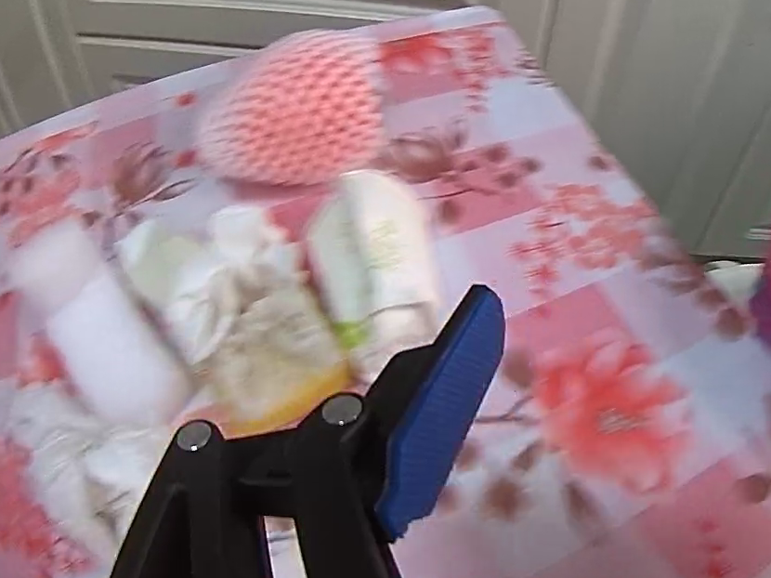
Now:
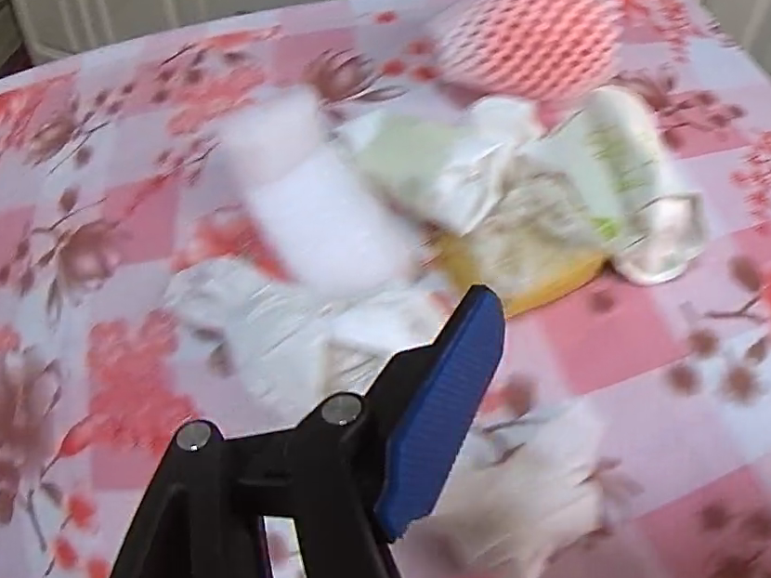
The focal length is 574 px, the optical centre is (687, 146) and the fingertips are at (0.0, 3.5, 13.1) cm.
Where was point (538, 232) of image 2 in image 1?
[276, 349]
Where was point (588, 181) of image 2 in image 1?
[340, 279]
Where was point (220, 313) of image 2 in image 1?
[32, 441]
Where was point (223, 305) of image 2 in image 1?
[39, 431]
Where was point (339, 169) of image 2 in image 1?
[113, 290]
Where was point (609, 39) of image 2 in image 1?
[366, 111]
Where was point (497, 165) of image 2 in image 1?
[228, 283]
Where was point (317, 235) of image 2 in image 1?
[100, 361]
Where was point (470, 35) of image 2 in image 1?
[223, 129]
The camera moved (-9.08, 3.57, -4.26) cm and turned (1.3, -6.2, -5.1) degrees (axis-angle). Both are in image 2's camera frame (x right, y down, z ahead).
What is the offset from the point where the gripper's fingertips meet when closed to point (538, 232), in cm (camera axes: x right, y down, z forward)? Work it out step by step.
In image 1: (276, 349)
Lens distortion: too large to triangulate
Estimated depth ≈ 23.7 cm
Right of the camera ≈ -6.3 cm
Down from the camera ≈ 3.7 cm
From the fingertips = (right, down, depth) − fingertips = (-6.3, 3.7, 23.7) − (0.0, 3.5, 13.1) = (-6.3, 0.2, 10.6) cm
Between the fingers? no
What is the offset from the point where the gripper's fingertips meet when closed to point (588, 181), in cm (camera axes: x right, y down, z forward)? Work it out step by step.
In image 1: (340, 279)
Lens distortion: too large to triangulate
Estimated depth ≈ 27.0 cm
Right of the camera = (x − centre x) × depth / focal length = (588 − 687) × 27.0 / 574 = -4.7 cm
Down from the camera = (y − centre y) × depth / focal length = (181 − 146) × 27.0 / 574 = 1.6 cm
From the fingertips = (right, down, depth) − fingertips = (-4.7, 1.6, 27.0) − (0.0, 3.5, 13.1) = (-4.7, -1.9, 13.9) cm
Between the fingers? no
